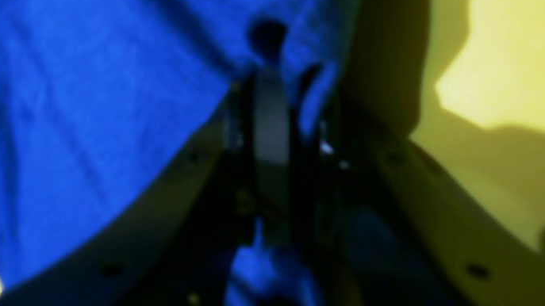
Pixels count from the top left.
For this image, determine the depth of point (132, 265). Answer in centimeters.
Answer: approximately 6.3 cm
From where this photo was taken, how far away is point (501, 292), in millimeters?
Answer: approximately 53 mm
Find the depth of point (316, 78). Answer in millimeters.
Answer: approximately 95 mm
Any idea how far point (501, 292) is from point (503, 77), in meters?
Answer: approximately 0.060 m
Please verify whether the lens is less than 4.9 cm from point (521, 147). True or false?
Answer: false
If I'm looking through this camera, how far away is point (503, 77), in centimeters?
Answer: approximately 9.5 cm
